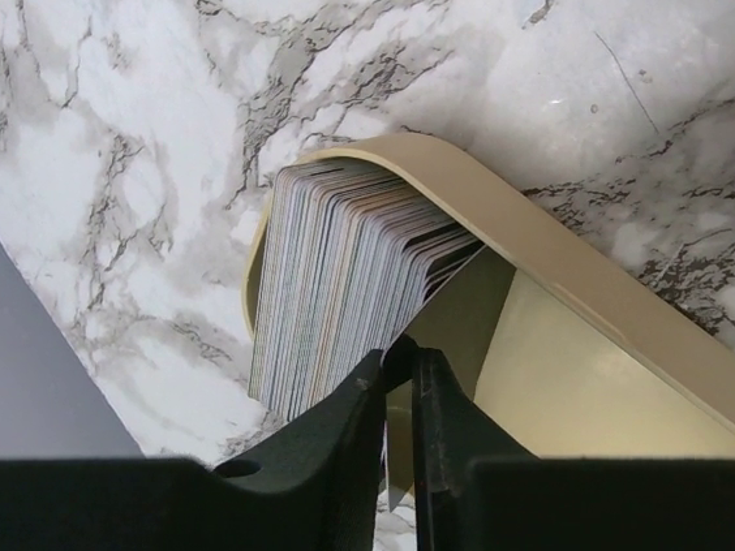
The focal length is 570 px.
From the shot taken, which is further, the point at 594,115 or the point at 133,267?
the point at 133,267

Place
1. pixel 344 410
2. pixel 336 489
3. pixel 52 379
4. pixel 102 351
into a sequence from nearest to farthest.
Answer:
pixel 336 489, pixel 344 410, pixel 102 351, pixel 52 379

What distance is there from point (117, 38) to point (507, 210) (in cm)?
19.3

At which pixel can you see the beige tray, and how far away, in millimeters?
(653,323), 137 millimeters

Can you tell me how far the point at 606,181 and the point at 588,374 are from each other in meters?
0.065

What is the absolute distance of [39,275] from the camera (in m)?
0.371

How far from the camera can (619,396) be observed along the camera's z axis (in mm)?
179

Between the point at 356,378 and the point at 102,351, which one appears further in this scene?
the point at 102,351

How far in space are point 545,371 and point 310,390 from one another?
0.081 meters

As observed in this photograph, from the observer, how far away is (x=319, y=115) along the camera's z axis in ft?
0.688

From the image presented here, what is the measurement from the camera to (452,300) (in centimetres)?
15.4

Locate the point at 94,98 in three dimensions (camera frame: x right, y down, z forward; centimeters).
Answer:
(-12.5, -8.2, 27.6)

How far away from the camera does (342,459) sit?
0.078 meters

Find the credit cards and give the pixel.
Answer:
[340,271]

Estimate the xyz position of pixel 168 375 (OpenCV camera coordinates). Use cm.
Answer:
(-11.2, 5.8, 33.4)

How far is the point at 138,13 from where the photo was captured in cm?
24.1

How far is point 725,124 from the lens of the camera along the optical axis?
5.46 inches

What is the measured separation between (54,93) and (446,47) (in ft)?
0.695

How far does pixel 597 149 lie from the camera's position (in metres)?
0.159
